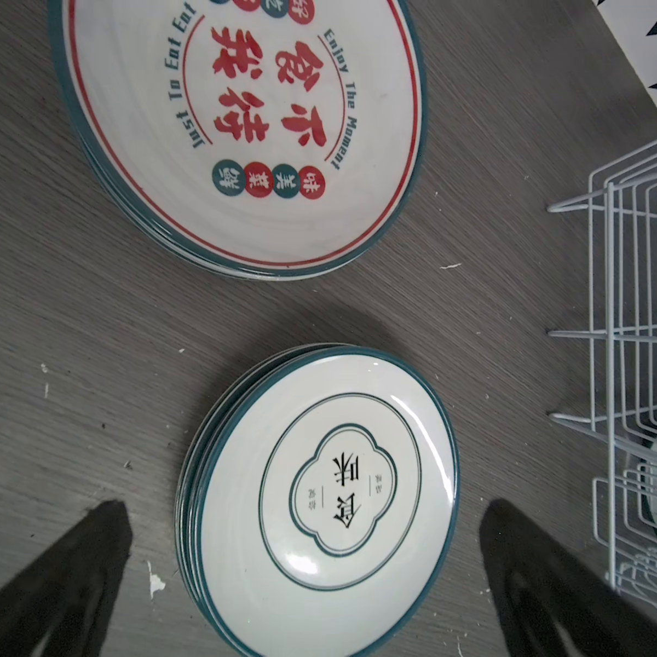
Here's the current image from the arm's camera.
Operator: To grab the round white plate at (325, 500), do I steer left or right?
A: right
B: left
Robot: A
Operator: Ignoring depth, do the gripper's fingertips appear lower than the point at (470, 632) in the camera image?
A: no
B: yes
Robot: A
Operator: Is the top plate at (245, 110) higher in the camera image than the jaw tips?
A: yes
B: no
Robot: A
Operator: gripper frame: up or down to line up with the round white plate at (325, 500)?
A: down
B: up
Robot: A
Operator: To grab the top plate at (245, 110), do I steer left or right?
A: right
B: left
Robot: B
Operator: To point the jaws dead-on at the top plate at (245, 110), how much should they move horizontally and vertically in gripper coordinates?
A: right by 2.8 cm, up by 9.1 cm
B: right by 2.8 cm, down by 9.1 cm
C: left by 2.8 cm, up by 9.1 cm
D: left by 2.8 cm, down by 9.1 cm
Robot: C
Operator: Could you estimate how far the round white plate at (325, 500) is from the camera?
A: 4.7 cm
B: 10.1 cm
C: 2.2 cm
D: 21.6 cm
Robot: D
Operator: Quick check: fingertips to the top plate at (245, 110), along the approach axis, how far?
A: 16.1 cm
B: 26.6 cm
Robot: A
